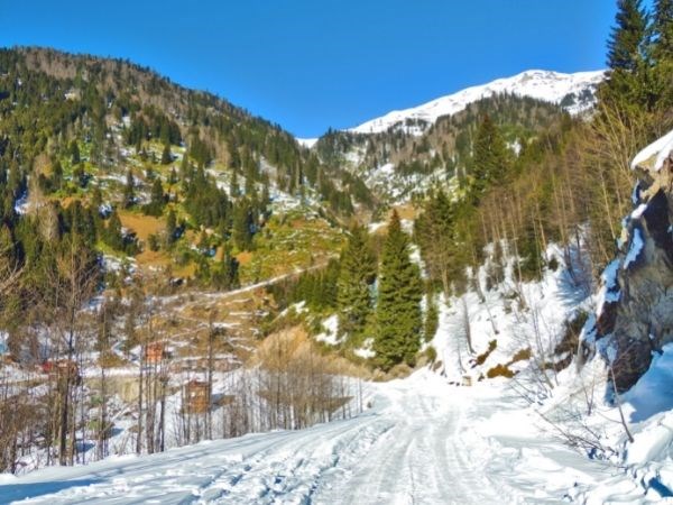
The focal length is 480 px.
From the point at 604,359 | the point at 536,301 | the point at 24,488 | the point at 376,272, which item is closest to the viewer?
the point at 24,488

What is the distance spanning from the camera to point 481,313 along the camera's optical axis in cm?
4500

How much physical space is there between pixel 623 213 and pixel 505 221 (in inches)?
874

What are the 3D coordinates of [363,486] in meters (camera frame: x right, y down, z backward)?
(0.56, 4.78, -9.82)

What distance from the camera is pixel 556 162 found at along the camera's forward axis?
47562mm

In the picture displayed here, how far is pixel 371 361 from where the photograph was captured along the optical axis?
173ft

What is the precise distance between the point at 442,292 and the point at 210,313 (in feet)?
96.8

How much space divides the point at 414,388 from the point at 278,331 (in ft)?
106

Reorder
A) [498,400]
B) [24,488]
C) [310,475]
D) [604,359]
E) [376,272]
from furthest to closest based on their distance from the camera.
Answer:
[376,272] → [498,400] → [604,359] → [310,475] → [24,488]

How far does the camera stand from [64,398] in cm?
2227

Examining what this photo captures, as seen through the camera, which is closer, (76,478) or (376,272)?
(76,478)

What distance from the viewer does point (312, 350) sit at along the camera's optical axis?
5150 centimetres

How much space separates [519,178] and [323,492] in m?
52.1

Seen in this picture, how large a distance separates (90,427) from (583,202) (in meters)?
40.1

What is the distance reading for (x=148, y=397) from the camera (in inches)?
1242

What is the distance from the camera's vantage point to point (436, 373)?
44875mm

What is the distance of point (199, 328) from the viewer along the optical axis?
119 feet

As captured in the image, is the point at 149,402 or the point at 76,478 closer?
the point at 76,478

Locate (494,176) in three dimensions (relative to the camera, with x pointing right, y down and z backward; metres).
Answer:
(18.77, -9.02, -57.22)

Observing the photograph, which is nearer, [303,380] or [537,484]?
[537,484]

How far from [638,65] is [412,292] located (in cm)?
2945

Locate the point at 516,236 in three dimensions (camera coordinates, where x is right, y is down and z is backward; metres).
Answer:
(16.91, -1.53, -45.12)

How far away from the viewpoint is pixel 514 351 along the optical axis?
36625 mm
